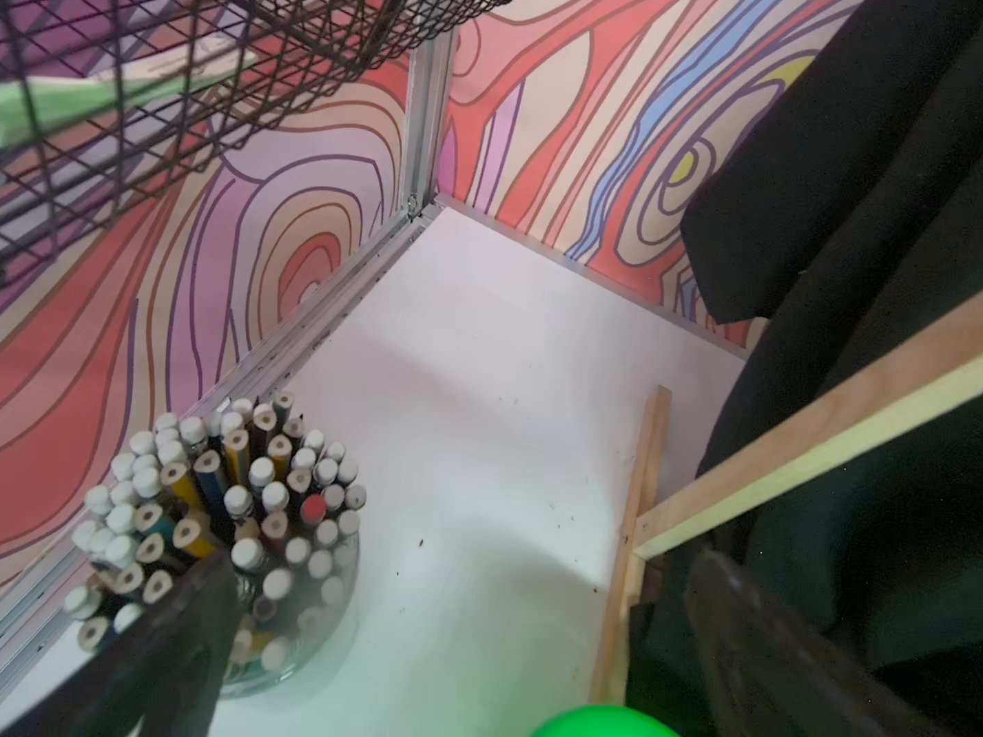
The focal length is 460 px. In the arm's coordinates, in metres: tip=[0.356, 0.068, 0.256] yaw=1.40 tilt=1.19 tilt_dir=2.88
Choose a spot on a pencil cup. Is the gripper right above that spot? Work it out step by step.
Pencil cup: pixel (224, 518)
Spot straight below the gripper: (370, 686)
Gap right in the picture ~ -0.061 m
Gap up in the picture ~ 0.025 m
Picture right, in the arm's axes = (cos(yaw), sin(yaw)) = (cos(1.40), sin(1.40)) = (0.170, 0.985)
Picture up, in the arm's axes = (-sin(yaw), cos(yaw)) = (-0.985, 0.170)
Move = gap right * picture right + gap up * picture up = -0.061 * (0.170, 0.985) + 0.025 * (-0.985, 0.170) = (-0.035, -0.056) m
New position = tip + move = (0.356, 0.068) + (-0.035, -0.056) = (0.321, 0.012) m
Length of the move = sqrt((-0.035)**2 + (-0.056)**2) = 0.066 m
Lined up (within 0.02 m)? 0.066 >= 0.02, so no
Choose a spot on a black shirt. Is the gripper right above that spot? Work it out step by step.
Black shirt: pixel (939, 198)
Spot straight below the gripper: (370, 686)
Gap right in the picture ~ 0.208 m
Gap up in the picture ~ 0.143 m
Picture right, in the arm's axes = (cos(yaw), sin(yaw)) = (cos(1.40), sin(1.40)) = (0.170, 0.985)
Picture up, in the arm's axes = (-sin(yaw), cos(yaw)) = (-0.985, 0.170)
Move = gap right * picture right + gap up * picture up = 0.208 * (0.170, 0.985) + 0.143 * (-0.985, 0.170) = (-0.105, 0.229) m
New position = tip + move = (0.356, 0.068) + (-0.105, 0.229) = (0.251, 0.297) m
Length of the move = sqrt((-0.105)**2 + 0.229**2) = 0.252 m
Lined up (within 0.02 m)? 0.252 >= 0.02, so no
